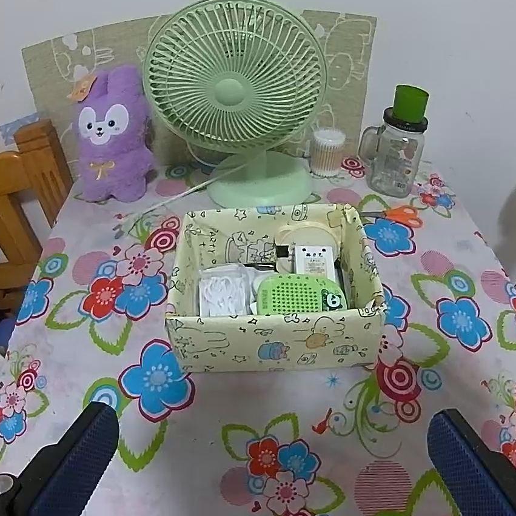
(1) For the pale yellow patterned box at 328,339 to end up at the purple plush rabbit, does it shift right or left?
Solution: left
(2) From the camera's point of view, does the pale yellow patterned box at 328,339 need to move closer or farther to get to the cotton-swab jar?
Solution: farther
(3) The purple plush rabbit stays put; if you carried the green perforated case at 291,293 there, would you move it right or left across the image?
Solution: left
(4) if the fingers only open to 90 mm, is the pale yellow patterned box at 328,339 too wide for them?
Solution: yes
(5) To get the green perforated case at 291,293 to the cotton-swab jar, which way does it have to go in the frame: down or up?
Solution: up
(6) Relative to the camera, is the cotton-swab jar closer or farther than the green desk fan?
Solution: farther
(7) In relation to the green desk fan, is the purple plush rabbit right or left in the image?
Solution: left
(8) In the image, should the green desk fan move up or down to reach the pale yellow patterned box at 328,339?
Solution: down
